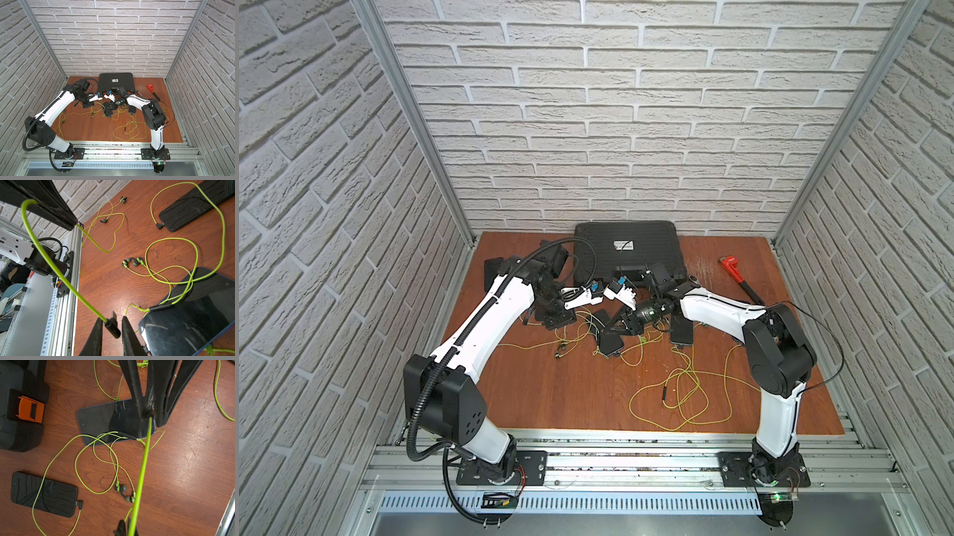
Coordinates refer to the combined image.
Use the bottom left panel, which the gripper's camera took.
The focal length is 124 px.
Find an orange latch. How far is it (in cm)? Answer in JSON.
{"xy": [30, 409], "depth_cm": 21.5}
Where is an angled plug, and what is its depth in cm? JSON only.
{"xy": [79, 504], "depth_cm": 27.7}
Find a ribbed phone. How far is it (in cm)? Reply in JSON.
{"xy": [43, 494], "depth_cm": 28.1}
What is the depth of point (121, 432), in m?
0.249
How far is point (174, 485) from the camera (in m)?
0.261
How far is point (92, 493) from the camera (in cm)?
28.0
